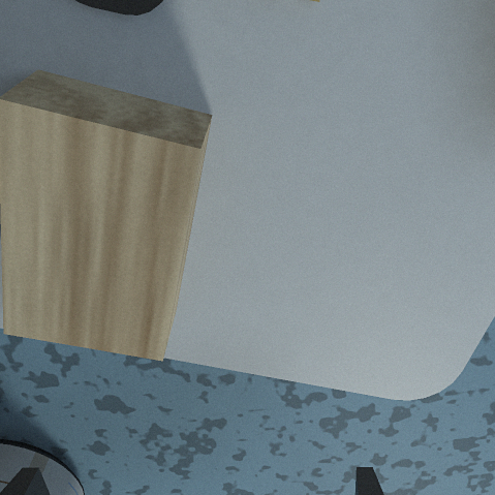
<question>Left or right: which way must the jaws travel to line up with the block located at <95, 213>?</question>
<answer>left</answer>
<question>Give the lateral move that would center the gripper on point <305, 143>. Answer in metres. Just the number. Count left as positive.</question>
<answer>-0.021</answer>
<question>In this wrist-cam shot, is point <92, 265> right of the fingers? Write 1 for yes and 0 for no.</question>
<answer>0</answer>
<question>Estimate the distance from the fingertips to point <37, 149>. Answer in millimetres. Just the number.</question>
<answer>77</answer>
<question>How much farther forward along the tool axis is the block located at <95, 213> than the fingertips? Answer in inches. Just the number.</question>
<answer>1.4</answer>
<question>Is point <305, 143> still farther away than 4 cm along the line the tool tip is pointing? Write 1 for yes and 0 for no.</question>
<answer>1</answer>
